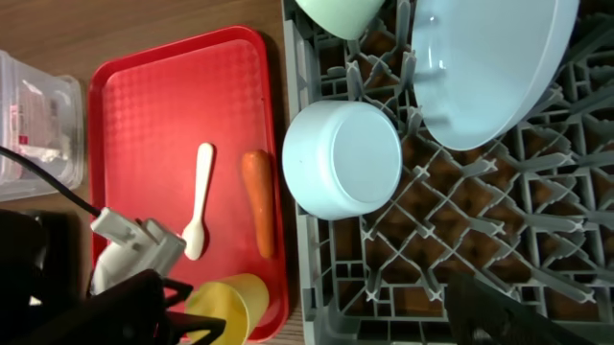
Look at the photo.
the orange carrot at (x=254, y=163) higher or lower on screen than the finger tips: Higher
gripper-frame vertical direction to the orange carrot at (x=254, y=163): Down
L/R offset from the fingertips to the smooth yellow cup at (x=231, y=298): 7.7 cm to the left
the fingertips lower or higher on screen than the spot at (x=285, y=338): Higher
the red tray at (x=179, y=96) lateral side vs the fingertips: Left
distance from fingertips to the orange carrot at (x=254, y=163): 28.5 cm
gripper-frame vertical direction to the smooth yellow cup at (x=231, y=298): Down
